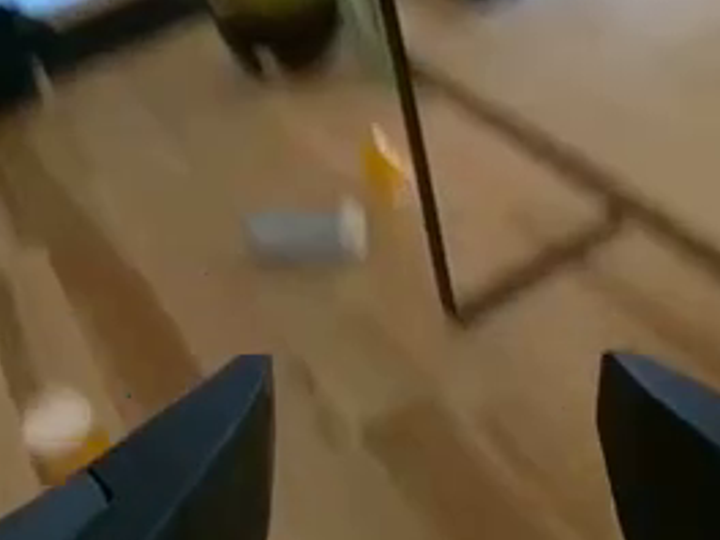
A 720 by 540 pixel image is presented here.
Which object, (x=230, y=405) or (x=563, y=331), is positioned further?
(x=563, y=331)

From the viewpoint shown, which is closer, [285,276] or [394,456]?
[394,456]

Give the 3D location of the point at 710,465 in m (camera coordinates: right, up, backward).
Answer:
(0.031, -0.017, -0.079)

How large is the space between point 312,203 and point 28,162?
233 mm

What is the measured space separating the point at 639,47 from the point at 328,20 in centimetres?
35.5

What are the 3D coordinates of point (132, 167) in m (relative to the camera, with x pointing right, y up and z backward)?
(-0.154, 0.069, -0.593)

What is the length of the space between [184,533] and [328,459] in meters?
0.321

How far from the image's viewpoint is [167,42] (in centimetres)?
73.1

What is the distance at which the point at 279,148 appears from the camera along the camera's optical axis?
0.577 meters

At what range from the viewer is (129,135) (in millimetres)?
629

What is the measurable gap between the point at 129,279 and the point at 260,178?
10.7 cm

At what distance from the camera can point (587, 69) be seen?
0.997 feet

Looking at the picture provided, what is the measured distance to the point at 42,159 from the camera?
626 millimetres

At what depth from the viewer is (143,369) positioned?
44.7 centimetres

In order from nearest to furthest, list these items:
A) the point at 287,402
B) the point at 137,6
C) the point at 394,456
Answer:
the point at 394,456 → the point at 287,402 → the point at 137,6

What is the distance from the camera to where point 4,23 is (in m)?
0.694

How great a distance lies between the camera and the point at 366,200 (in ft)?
1.700

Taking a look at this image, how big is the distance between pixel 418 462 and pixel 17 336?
0.242m

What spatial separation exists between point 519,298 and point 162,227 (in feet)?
0.739

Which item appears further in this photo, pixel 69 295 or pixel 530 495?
pixel 69 295

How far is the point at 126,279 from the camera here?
19.87 inches

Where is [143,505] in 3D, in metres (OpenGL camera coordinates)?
(-0.016, -0.018, -0.067)

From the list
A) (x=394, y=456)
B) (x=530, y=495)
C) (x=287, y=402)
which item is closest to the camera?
(x=530, y=495)
